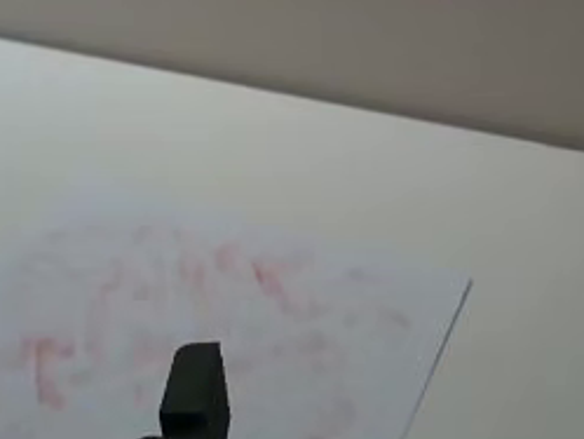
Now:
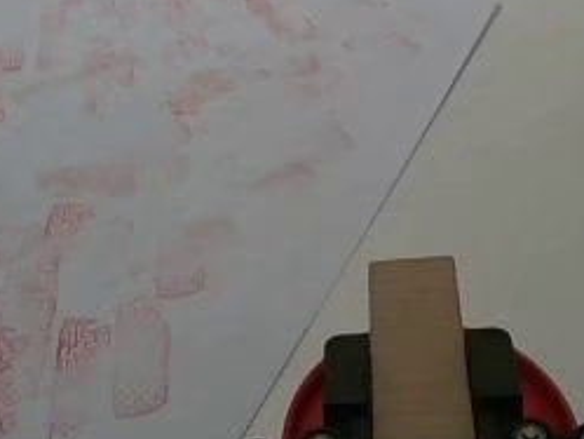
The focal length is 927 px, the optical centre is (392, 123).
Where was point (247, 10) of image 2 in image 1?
[260, 289]
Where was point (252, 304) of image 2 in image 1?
out of view
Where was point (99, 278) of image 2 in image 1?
out of view
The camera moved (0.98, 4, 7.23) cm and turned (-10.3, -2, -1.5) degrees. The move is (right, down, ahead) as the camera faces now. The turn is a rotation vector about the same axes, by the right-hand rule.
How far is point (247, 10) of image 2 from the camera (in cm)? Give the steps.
In image 1: (260, 289)
Lens distortion: small
Without the rotation = (260, 289) rotated by (10.3, 2, 1.5) degrees = (293, 117)
Disparity in y = 117 - 10 = 107 px
Pixels from centre = 117 - 123 = -6 px
Depth = (focal length · move down - pixels from centre · move ahead) / disparity = (927 · 4 - (-6) · 7.23) / 107 = (3708 - (-43.38)) / 107 = 3751.38 / 107 = 35.1 cm
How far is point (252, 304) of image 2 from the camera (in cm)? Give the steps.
In image 1: out of view, so can't triangulate
Depth by eye ≈ 24.0 cm
